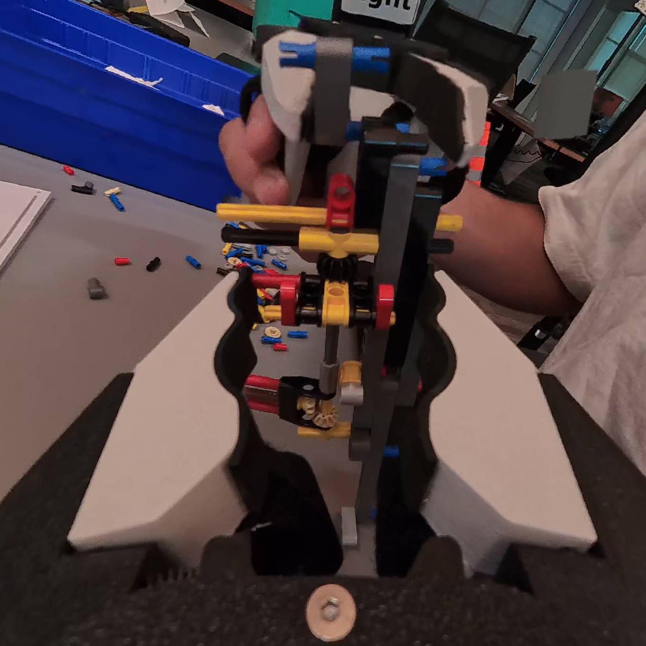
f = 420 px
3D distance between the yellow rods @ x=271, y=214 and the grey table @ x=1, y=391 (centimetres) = 20.3
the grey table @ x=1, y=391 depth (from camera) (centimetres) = 23.1
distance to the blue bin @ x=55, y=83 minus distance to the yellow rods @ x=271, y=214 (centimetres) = 24.6
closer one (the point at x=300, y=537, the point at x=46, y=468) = point at x=46, y=468
